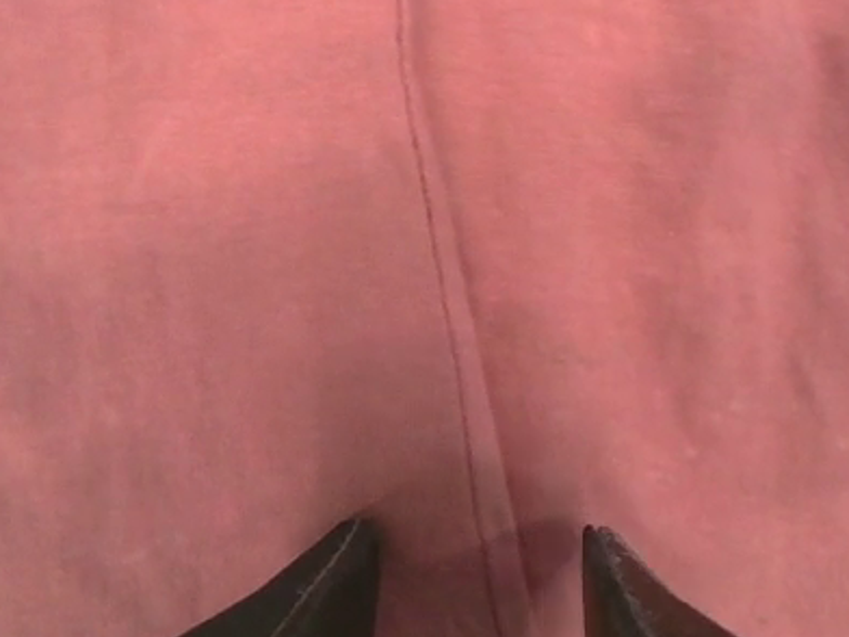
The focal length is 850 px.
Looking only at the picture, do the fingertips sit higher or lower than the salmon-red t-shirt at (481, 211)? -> lower
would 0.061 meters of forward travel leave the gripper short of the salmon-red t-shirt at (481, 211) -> no
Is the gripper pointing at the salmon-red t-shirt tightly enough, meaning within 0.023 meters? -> no
